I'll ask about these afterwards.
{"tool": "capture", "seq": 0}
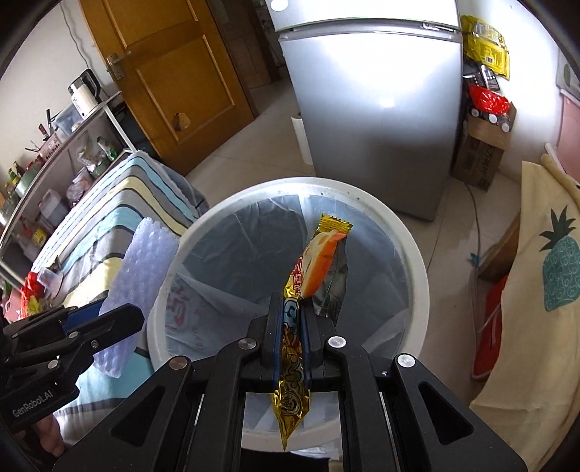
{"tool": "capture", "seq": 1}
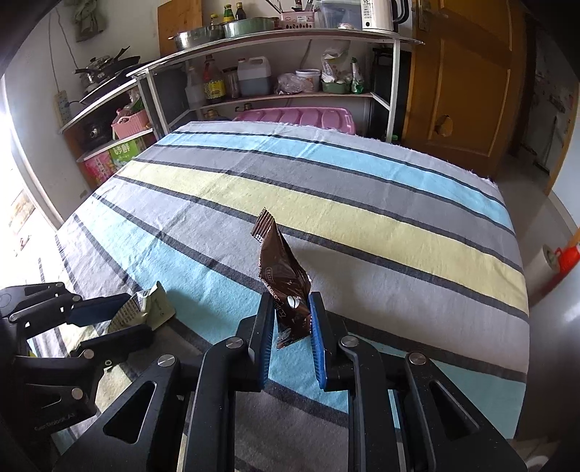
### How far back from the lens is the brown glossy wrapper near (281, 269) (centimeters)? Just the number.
13.0

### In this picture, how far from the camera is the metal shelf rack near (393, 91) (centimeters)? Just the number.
66.0

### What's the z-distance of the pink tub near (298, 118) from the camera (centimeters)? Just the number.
83.4

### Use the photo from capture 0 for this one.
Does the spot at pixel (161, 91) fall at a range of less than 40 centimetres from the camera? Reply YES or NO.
NO

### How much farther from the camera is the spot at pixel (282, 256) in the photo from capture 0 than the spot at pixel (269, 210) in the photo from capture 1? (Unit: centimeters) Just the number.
11.7

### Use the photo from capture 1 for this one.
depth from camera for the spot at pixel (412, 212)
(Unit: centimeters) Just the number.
17.5

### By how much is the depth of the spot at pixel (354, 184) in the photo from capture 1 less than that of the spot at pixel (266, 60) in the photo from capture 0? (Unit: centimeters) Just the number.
189.6

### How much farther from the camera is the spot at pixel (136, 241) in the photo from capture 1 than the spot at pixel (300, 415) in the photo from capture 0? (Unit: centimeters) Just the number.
9.9

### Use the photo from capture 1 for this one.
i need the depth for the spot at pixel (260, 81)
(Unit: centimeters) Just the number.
88.7

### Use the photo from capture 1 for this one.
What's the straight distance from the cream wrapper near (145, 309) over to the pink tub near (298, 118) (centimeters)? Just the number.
92.3

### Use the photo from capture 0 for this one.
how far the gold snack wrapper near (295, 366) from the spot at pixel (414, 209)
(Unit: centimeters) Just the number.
70.9

